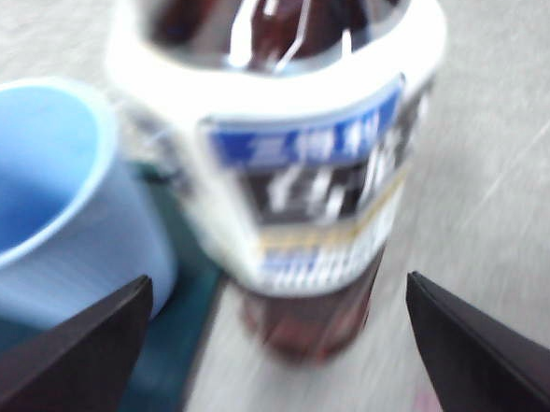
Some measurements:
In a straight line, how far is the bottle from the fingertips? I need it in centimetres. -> 7.7 cm
